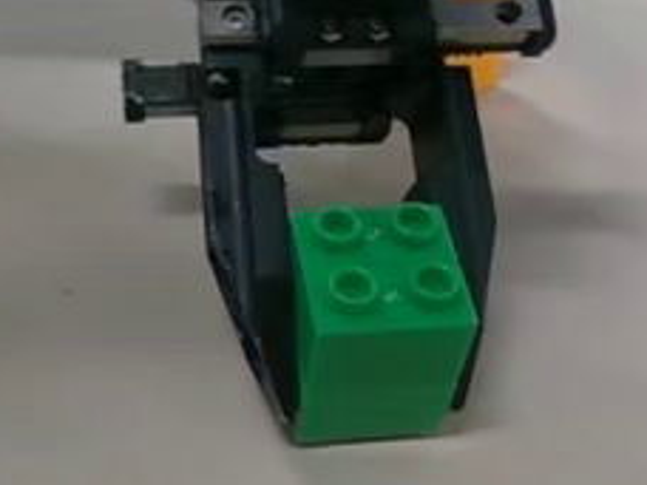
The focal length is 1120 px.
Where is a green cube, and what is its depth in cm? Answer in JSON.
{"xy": [387, 319], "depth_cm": 21.0}
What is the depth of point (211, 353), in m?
0.245
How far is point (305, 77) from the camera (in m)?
0.242
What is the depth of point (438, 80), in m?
0.247
